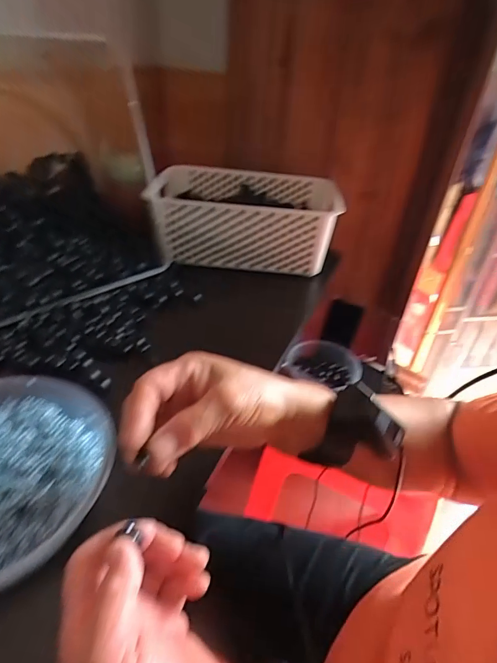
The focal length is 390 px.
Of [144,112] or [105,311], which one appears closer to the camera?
[105,311]

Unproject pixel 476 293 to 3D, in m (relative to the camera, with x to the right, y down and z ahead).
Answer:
(0.477, -0.079, 0.822)

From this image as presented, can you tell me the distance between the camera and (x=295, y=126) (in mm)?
1073

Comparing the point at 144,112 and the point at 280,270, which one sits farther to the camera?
the point at 144,112

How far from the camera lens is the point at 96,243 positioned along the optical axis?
0.599m

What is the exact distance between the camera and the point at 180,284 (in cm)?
58.5

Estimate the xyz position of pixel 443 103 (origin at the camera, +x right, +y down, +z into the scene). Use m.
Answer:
(0.384, -0.451, 0.778)

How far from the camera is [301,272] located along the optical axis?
0.650 meters

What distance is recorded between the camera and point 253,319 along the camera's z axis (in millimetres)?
687

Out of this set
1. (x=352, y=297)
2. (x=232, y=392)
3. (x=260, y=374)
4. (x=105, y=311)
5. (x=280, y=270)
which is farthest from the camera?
(x=352, y=297)

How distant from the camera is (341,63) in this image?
2.396 feet

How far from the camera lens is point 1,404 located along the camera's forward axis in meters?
0.357

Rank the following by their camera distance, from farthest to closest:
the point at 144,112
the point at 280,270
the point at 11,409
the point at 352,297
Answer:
the point at 352,297 → the point at 144,112 → the point at 280,270 → the point at 11,409

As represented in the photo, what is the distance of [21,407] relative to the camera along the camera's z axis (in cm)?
35.9

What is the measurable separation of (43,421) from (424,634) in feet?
1.065

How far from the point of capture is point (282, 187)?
739mm

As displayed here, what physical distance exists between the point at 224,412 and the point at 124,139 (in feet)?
1.854

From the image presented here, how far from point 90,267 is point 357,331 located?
2.035ft

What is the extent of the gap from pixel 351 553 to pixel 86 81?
2.320 ft

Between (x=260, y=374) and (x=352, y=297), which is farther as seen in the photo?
(x=352, y=297)

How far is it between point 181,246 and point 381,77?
0.604 metres

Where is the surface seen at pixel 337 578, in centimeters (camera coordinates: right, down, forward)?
(9.8, 27.2, 43.3)

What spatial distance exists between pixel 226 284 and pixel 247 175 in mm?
236
